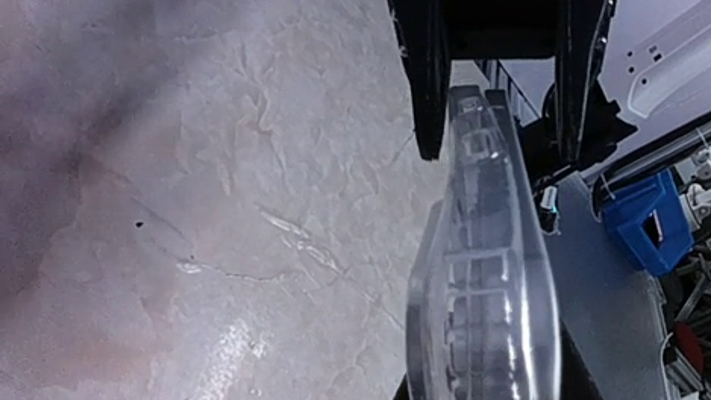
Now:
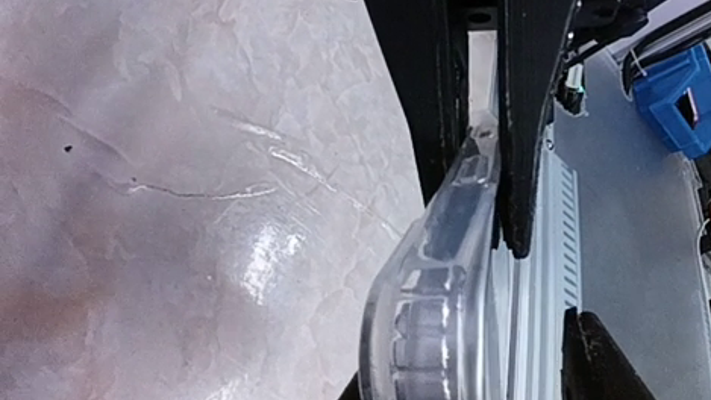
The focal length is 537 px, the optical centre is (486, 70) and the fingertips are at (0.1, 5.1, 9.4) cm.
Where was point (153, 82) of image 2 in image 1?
[208, 177]
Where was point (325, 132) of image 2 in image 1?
[342, 234]
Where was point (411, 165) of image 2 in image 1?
[410, 267]
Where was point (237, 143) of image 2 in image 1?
[273, 235]
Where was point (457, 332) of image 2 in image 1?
[522, 328]
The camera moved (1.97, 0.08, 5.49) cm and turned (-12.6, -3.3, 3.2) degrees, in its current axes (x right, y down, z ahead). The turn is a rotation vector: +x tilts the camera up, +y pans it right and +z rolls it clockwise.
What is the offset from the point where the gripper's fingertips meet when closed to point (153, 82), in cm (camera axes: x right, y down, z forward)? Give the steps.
Same point in image 1: (208, 177)
Lens distortion: too large to triangulate
Estimated depth ~ 20.1 cm
Right of the camera ~ -14.4 cm
Down from the camera ~ 0.5 cm
Offset = (right, down, depth) - fingertips = (-14.4, 0.5, 20.1) - (0.1, 5.1, 9.4) = (-14.5, -4.6, 10.7) cm
If I closed now, would that point be between the fingertips? no
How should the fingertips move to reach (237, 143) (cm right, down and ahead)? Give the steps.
Same point in image 1: (273, 235)
Lens distortion: noticeable, but triangulation still works here
Without the rotation = (273, 235) rotated by (12.6, 3.3, -3.2) degrees = (322, 120)
Shift in x = 322 - 237 = 85 px
Pixels from centre = 322 - 486 = -164 px
Depth = (focal length * move right - pixels from centre * move ahead) / shift = (537 * 1.97 - (-164) * 5.49) / 85 = (1057.89 - (-900.36)) / 85 = 1958.25 / 85 = 23.0 cm
Right of the camera ~ -11.6 cm
Down from the camera ~ 3.4 cm
Offset = (right, down, depth) - fingertips = (-11.6, 3.4, 23.0) - (0.1, 5.1, 9.4) = (-11.7, -1.7, 13.6) cm
If I closed now, would that point be between the fingertips? no
